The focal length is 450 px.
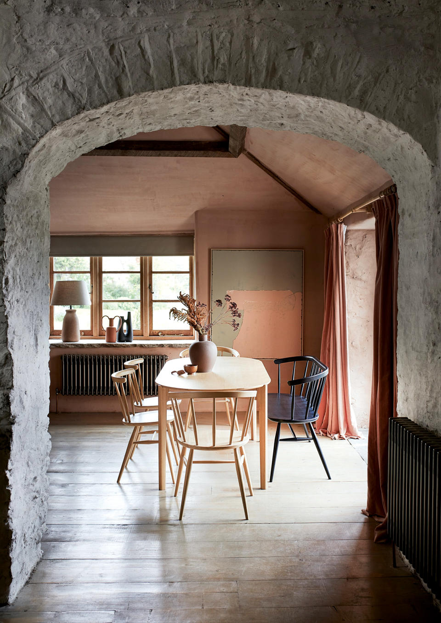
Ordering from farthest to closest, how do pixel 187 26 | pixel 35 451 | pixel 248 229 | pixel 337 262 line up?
pixel 248 229
pixel 337 262
pixel 35 451
pixel 187 26

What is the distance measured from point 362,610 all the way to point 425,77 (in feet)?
7.79

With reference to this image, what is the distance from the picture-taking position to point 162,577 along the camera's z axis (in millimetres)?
2223

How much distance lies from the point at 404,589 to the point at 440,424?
0.83 metres

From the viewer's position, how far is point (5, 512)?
201cm

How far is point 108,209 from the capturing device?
514cm

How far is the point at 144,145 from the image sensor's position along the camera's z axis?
14.6 feet

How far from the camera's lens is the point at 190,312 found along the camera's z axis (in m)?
3.73

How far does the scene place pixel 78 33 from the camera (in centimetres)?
193

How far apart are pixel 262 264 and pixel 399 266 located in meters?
2.74

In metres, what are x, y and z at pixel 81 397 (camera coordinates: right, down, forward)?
(-1.61, 1.00, 5.26)

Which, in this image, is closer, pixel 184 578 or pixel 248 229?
pixel 184 578

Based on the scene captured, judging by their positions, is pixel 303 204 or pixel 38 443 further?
pixel 303 204

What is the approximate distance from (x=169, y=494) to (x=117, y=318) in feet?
9.04

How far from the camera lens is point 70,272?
5.56 metres

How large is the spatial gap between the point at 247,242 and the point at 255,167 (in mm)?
811

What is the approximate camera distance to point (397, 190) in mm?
2416

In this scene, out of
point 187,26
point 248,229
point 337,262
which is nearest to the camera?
point 187,26

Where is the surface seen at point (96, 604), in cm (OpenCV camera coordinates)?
(-56, 132, 203)

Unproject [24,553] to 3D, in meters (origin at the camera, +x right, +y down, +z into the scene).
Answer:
(-0.94, 1.17, 2.18)

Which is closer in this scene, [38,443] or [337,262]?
[38,443]

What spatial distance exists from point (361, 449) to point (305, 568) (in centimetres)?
191

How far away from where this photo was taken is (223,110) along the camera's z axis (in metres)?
2.28
